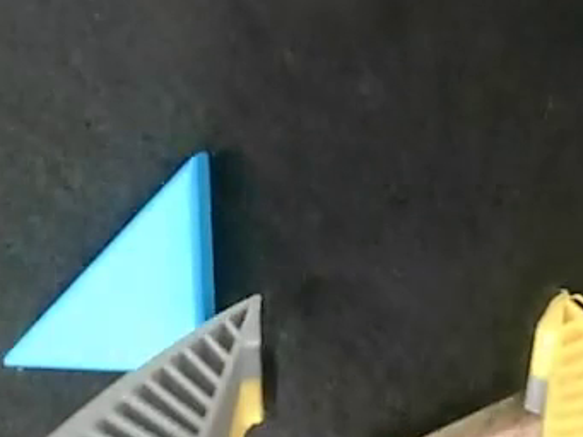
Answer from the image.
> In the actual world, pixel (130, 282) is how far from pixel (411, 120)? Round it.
5 centimetres
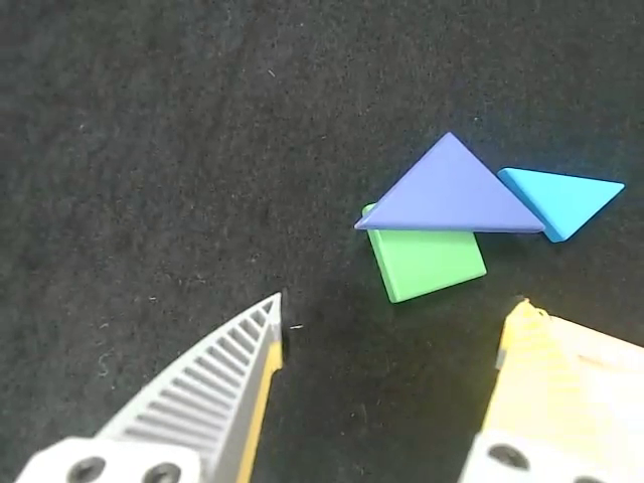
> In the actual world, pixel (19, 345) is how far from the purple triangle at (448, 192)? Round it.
15 centimetres
